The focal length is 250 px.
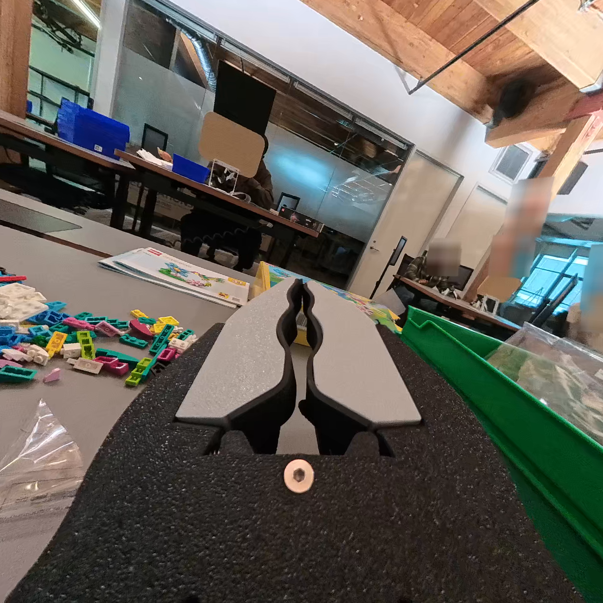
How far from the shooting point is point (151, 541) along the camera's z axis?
0.041m

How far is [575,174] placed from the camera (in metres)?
3.690

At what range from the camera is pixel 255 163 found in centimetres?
149.8

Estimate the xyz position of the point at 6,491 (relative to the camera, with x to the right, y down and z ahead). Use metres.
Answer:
(-0.136, 0.088, 0.117)

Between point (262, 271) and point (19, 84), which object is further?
point (19, 84)

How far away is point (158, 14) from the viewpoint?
2862 mm

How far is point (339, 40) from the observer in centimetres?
305.1

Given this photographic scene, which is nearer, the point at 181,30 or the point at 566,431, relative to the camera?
the point at 566,431

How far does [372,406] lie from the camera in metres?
0.066

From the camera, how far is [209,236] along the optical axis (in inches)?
62.47

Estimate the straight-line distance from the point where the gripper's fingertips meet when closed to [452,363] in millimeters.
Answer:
117

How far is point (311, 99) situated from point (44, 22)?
3098 mm

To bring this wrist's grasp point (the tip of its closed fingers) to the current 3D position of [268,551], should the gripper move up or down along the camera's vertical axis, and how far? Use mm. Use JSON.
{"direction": "down", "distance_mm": 50}

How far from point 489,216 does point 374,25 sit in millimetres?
3166

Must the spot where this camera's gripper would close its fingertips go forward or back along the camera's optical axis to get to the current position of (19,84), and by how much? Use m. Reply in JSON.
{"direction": "forward", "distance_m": 1.760}

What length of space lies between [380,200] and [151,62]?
3.348 meters

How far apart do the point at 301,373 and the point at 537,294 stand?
638.0 cm

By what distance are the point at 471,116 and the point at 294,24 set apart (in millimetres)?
2630

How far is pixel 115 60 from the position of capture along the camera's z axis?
2842 millimetres

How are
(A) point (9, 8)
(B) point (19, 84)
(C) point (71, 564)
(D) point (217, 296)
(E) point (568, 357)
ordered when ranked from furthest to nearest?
(B) point (19, 84), (A) point (9, 8), (D) point (217, 296), (E) point (568, 357), (C) point (71, 564)

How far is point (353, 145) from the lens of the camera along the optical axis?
357.0 centimetres

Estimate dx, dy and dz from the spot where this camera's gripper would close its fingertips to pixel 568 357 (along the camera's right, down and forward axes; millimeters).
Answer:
(214, 55, 59)

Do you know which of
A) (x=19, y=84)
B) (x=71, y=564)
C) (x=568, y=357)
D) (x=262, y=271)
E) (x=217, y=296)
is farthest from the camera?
(x=19, y=84)

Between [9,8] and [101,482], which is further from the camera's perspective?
[9,8]

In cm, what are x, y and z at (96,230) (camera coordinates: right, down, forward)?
(-38.5, -13.4, 47.6)

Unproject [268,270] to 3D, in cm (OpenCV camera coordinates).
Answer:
(-5.7, -5.4, 44.3)

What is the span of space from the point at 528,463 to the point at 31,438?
0.250 m
